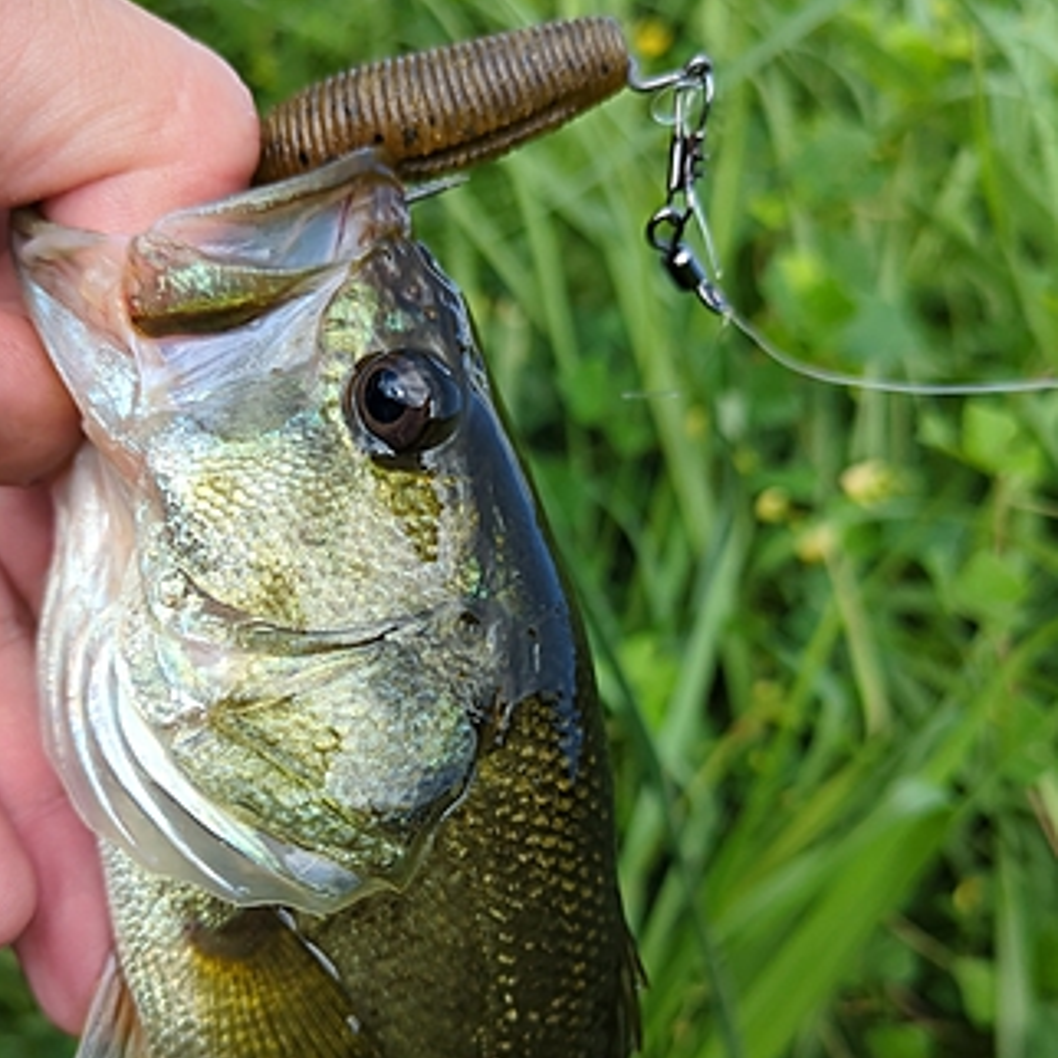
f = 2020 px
Query: Checking: how far is the spot at <399, 372> from the soft plastic worm lure at <451, 100> in centimeters? Round it.
Result: Roughly 3 cm in a straight line.
Query: What's the range from the camera to the soft plastic worm lure at <451, 100> in centimeters? Round it.
Result: That's 21 cm.
Query: Give the 3D distance separating the spot at <83, 261> and the spot at <241, 855>. [centimeters] Round it.
Result: About 7 cm, straight-line.
